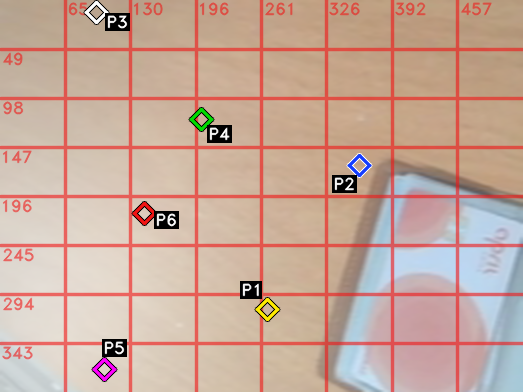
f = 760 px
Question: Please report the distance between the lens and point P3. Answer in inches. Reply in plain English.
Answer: Maybe 20.9 in.

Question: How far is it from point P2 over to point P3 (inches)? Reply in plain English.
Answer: I'd say 10.3 in.

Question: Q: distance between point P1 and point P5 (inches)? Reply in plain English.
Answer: Approximately 4.9 in.

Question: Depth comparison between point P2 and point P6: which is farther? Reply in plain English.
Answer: Point P6.

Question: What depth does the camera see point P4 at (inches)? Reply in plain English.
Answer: It's roughly 17.4 in from the lens.

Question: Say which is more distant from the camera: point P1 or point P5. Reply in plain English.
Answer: Point P5 is further away.

